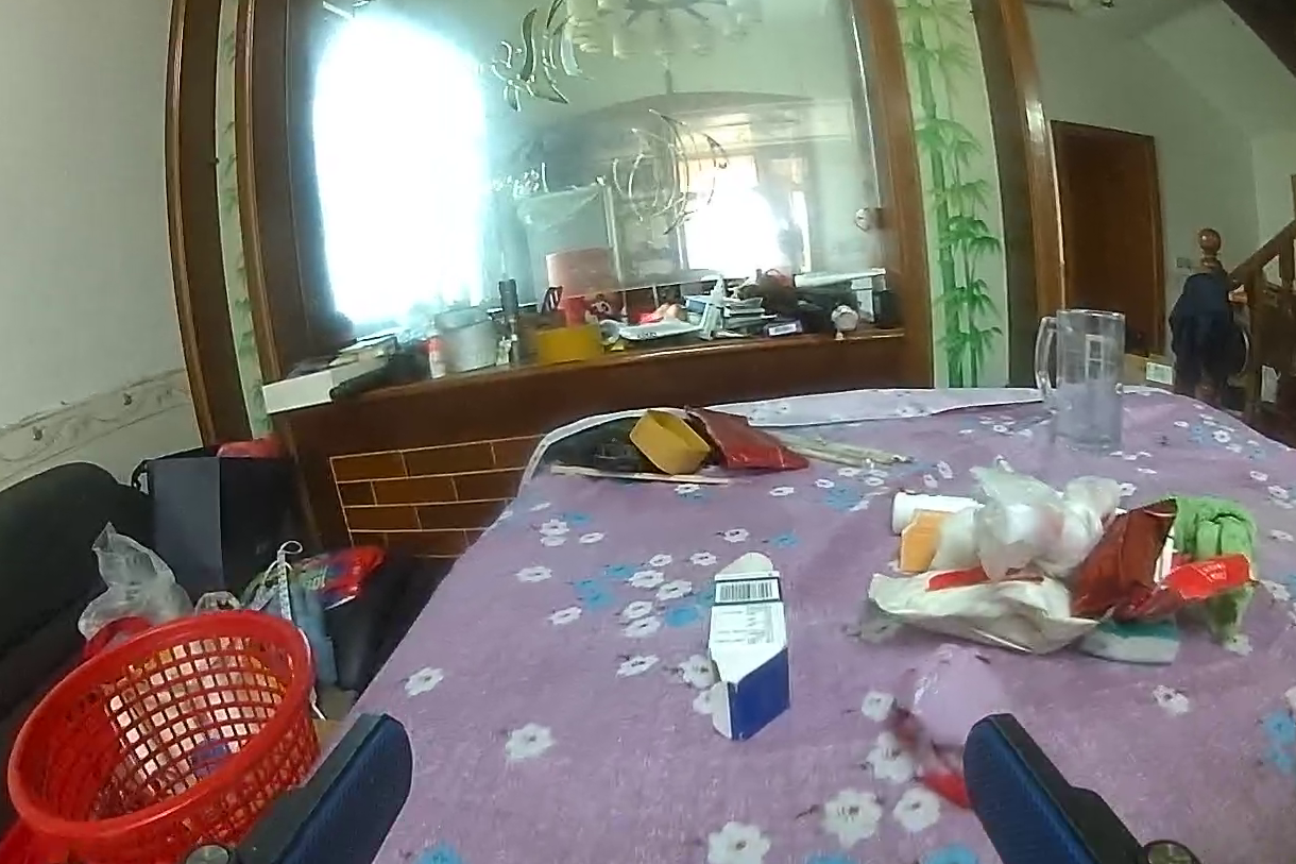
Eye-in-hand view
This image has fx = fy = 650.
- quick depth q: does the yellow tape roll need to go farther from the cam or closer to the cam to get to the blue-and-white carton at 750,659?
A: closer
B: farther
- A
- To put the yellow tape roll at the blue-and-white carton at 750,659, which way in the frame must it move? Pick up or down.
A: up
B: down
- B
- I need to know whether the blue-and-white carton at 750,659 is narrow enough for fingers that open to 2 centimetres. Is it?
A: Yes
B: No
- B
